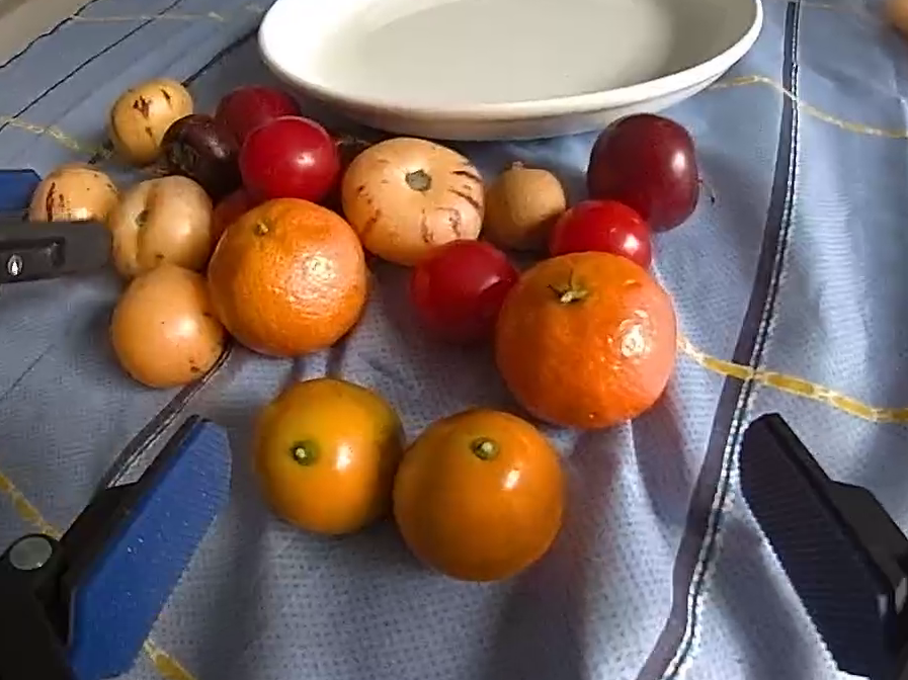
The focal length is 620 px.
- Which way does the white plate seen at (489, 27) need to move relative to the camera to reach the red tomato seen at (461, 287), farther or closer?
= closer
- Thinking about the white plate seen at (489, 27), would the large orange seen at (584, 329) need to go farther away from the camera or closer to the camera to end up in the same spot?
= farther
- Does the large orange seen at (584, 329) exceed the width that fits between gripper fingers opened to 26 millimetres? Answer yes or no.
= Yes.
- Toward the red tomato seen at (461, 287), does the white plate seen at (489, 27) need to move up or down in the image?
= down
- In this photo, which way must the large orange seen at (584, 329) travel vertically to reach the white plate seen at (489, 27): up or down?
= up
